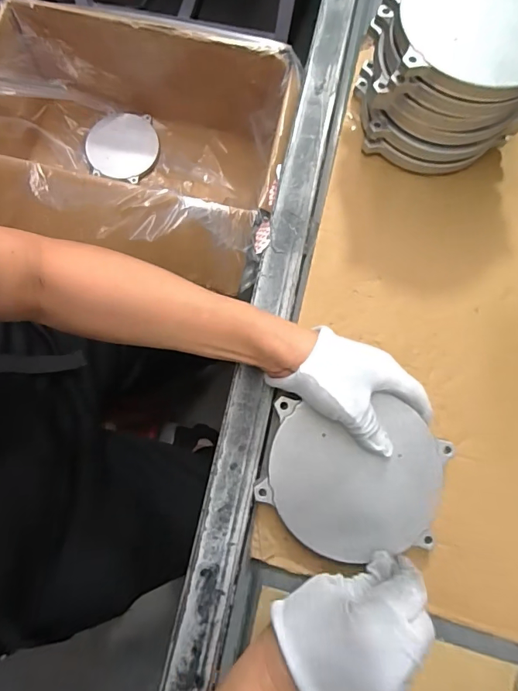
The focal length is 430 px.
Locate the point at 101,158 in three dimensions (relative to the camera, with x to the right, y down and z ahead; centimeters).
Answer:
(-28.8, -34.5, 72.3)

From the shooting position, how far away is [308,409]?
0.356 m

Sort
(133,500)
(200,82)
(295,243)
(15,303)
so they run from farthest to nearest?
(200,82) → (133,500) → (295,243) → (15,303)

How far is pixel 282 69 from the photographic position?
1.979 ft

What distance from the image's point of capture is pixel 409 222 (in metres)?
0.432

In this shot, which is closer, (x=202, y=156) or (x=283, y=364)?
(x=283, y=364)

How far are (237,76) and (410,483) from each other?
604 millimetres

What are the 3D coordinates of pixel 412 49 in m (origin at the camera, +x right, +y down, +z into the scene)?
(0.115, -0.225, 0.315)

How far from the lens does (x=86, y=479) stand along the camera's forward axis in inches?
18.43

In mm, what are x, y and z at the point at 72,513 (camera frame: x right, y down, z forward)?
(-188, 163, 437)

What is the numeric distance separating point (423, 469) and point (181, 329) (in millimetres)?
215

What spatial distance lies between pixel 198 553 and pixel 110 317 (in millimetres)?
200

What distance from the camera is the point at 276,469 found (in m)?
0.358

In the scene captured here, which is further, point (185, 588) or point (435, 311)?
point (435, 311)

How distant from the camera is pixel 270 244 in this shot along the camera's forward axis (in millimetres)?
411

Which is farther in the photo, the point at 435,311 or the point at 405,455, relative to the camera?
the point at 435,311

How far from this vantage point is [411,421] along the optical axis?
1.186 feet

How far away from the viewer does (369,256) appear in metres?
0.422

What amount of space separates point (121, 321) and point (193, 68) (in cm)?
51.6

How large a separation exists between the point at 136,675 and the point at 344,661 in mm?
975

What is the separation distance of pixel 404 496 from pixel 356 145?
329mm

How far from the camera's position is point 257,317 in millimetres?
324

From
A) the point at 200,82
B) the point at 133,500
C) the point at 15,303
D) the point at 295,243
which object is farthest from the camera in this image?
the point at 200,82
